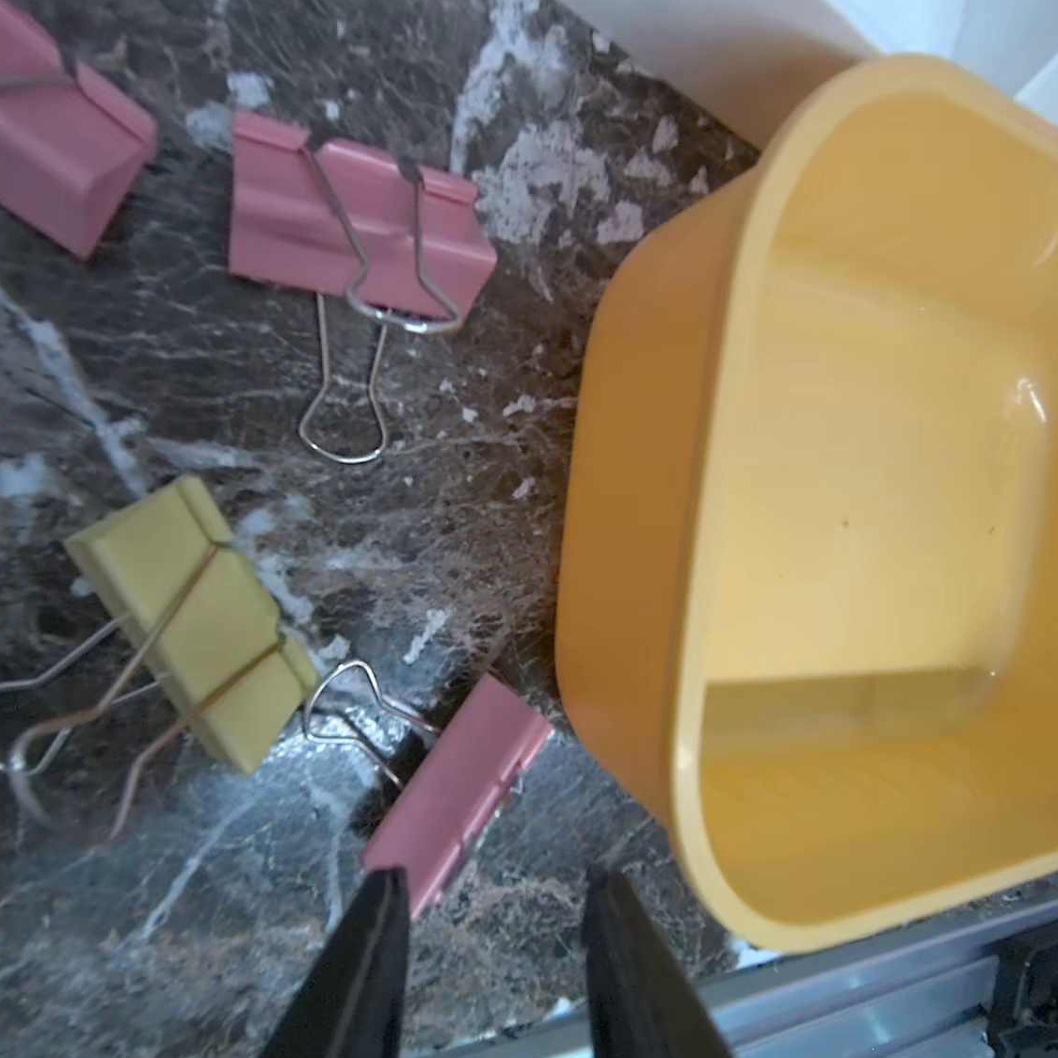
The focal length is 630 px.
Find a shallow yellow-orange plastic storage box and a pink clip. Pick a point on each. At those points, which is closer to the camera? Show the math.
Shallow yellow-orange plastic storage box: pixel (928, 432), depth ≈ 22.4 cm
Pink clip: pixel (495, 733), depth ≈ 15.2 cm
Compare the depths: 15.2 < 22.4
Closer: pink clip
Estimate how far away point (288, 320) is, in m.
0.134
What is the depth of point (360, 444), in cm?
14.4
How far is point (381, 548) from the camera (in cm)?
14.9
